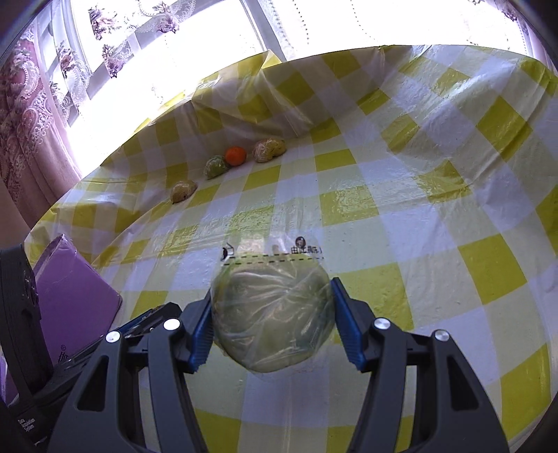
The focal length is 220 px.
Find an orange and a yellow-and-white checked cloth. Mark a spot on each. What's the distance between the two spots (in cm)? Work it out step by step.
Orange: pixel (235, 156), depth ≈ 39.4 cm
Yellow-and-white checked cloth: pixel (419, 169), depth ≈ 21.3 cm
Gap in the image plane ≈ 26.2 cm
Depth gap = 39.4 - 21.3 = 18.1 cm
Distance = √(gap in the image plane² + depth gap²) = √(26.2² + 18.1²) = 31.8 cm
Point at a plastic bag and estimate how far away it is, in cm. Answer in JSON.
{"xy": [272, 304], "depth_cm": 9.1}
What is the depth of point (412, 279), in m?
0.131
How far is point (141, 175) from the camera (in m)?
0.450
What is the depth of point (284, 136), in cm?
41.3
